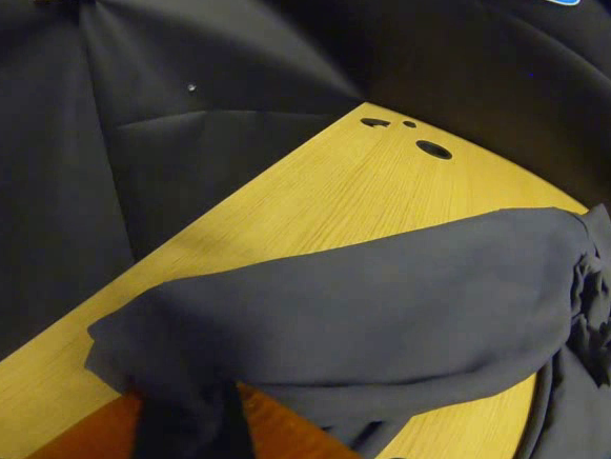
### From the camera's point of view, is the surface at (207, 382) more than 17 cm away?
No.

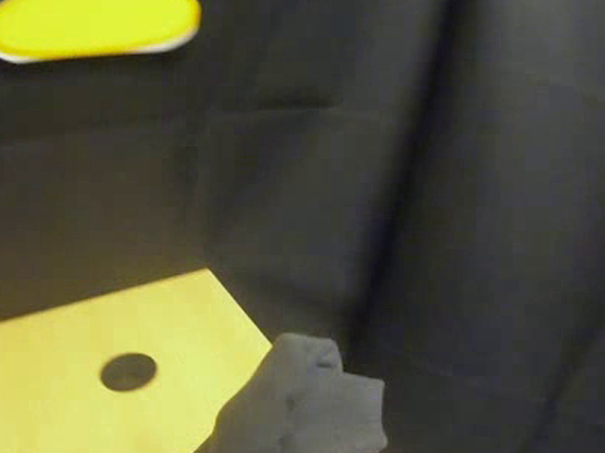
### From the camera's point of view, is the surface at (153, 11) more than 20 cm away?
Yes.

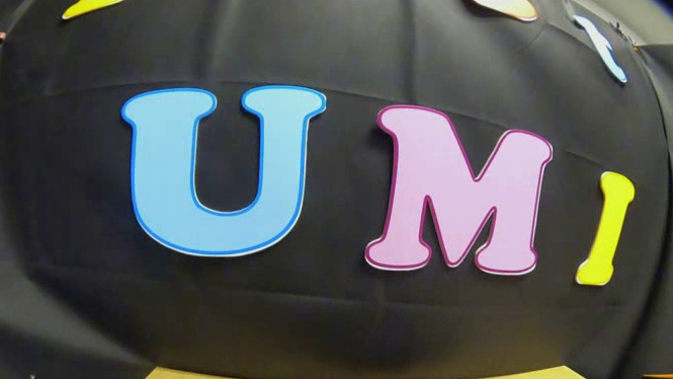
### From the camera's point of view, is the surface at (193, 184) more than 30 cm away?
Yes.

